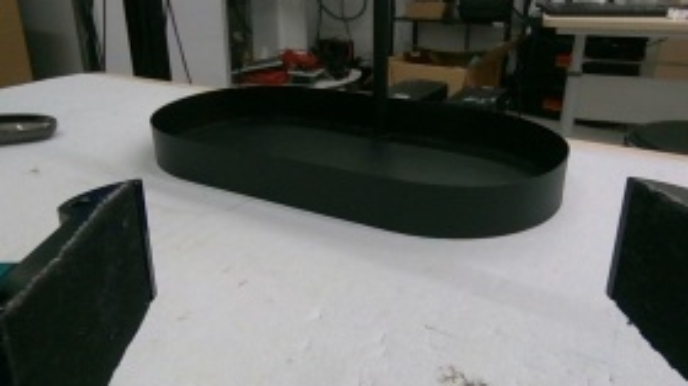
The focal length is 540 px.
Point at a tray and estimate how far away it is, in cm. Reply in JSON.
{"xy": [470, 190], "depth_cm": 26.6}
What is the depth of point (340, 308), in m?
0.224
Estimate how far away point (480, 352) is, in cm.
19.7
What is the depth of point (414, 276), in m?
0.245
